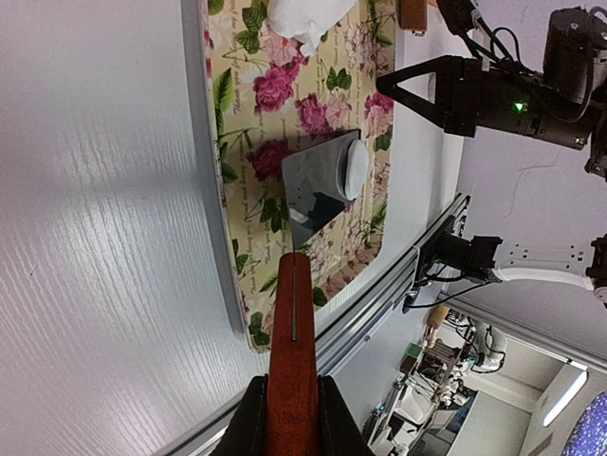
Prompt: In three-dimensional space, how far apart are point (238, 176) and point (354, 142), in centimeters? Roughly is fine. Just the number.
Response: 11

Prompt: Point (75, 283) and point (238, 176): how much farther off is the second one, in centimeters? Roughly is fine. Just the number.
Response: 6

Prompt: the depth at point (246, 161), in centimeters? Roughly is fine. Just the number.
Response: 20

Prompt: How far would I have to move to get from point (308, 321) to point (75, 283) in a straight line, in centimeters? Roughly is fine. Just the number.
Response: 12

